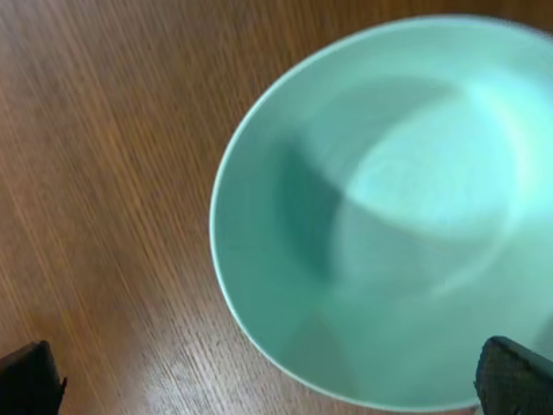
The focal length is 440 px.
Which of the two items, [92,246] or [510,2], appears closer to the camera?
[510,2]

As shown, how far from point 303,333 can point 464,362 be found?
0.06 meters

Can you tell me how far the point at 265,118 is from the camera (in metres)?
0.14

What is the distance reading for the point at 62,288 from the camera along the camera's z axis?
19.7cm

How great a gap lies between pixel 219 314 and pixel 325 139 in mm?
89

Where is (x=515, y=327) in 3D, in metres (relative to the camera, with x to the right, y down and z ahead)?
(0.085, 0.043, 0.155)

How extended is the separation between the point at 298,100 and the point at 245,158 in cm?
2.7

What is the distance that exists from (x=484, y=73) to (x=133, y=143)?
127 millimetres

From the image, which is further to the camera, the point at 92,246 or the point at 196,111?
the point at 92,246

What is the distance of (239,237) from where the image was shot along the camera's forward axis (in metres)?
0.15

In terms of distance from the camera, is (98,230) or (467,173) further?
(98,230)

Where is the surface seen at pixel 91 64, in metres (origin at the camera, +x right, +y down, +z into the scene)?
(-0.068, -0.053, 0.160)

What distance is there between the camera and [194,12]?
0.15 meters

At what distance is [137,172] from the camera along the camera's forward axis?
174mm

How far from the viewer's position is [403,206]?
0.549ft

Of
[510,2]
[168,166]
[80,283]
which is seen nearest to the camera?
[510,2]

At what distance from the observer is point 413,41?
5.17 inches

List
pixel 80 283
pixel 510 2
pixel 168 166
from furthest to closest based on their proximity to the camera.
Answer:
pixel 80 283
pixel 168 166
pixel 510 2

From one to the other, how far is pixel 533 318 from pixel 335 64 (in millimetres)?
111

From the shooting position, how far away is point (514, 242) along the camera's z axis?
16.4 centimetres

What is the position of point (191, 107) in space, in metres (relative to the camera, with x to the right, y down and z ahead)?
(-0.032, -0.037, 0.163)

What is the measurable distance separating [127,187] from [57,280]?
5.9 centimetres

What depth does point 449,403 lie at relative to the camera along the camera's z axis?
5.71 inches
